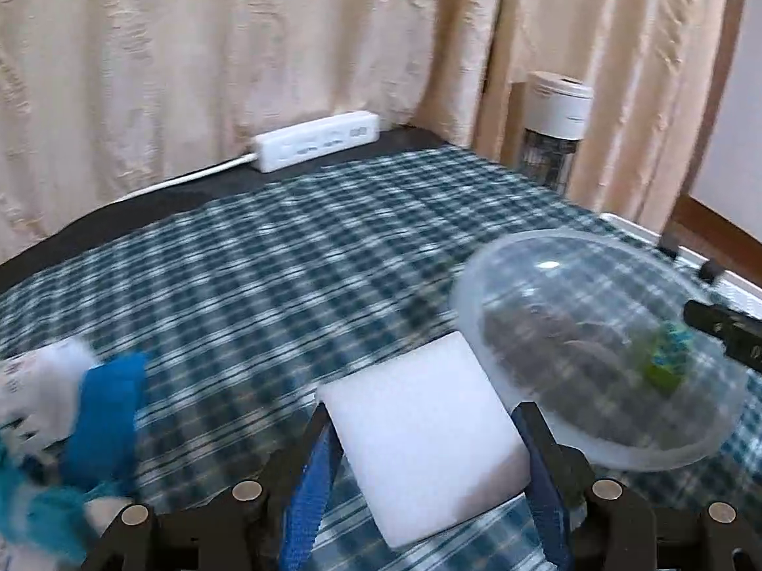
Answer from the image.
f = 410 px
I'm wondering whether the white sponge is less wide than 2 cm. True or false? false
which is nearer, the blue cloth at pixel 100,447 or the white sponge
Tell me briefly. It's the white sponge.
